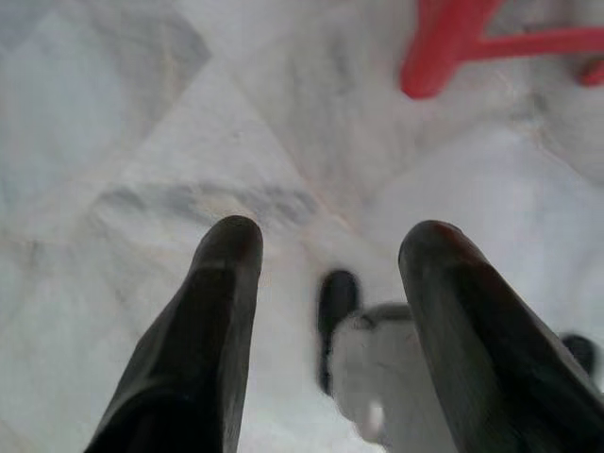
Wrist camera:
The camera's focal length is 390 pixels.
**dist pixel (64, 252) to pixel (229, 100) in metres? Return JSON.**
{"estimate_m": 0.402}

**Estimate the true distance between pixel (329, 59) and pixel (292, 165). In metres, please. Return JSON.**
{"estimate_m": 0.200}

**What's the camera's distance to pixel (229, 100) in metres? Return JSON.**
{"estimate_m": 0.676}

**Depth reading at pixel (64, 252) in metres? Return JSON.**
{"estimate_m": 0.681}

